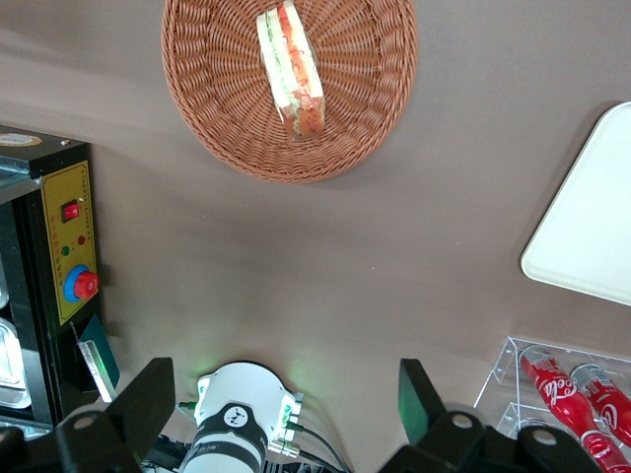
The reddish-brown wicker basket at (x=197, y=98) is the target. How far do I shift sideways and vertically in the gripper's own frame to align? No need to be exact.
Move the gripper 14 centimetres left and 18 centimetres up.
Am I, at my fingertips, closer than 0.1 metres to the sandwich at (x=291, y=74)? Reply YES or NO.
NO
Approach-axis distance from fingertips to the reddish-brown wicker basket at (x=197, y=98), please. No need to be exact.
35 centimetres or so.
